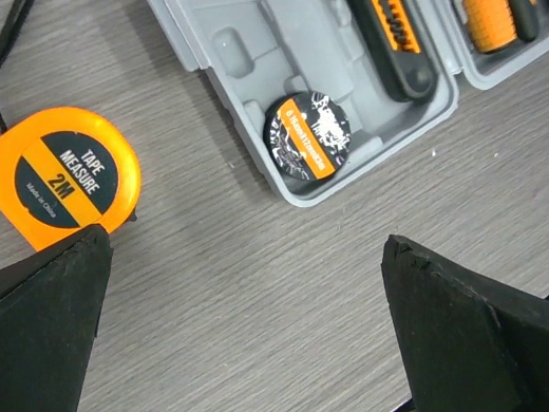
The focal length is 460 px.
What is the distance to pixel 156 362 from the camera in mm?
224

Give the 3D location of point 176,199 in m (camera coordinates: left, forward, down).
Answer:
(0.048, 0.223, -0.003)

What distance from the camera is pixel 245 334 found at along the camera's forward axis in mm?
240

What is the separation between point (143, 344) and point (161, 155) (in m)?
0.092

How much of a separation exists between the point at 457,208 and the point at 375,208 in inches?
2.36

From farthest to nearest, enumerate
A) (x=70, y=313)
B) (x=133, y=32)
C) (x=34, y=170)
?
(x=133, y=32) > (x=34, y=170) > (x=70, y=313)

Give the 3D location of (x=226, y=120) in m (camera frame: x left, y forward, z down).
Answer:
(0.025, 0.230, -0.043)

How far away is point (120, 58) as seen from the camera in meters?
0.210

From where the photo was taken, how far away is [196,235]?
8.97 inches

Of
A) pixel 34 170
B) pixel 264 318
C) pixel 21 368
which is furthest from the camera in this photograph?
pixel 264 318

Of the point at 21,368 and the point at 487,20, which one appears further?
the point at 487,20

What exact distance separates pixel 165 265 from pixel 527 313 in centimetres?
17.0

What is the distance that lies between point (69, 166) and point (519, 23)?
10.29 inches

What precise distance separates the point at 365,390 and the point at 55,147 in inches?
8.34

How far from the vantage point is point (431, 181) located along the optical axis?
0.916ft

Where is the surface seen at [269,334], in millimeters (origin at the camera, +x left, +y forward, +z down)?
(3, 245, 68)

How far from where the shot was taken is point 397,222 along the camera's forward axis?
27.2 centimetres

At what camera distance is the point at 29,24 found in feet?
0.637

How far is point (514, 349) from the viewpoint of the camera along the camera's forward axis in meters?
0.078

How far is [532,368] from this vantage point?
0.073 m

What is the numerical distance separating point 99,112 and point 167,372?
0.427ft

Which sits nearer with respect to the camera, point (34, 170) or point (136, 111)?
point (34, 170)

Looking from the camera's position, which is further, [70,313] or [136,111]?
[136,111]
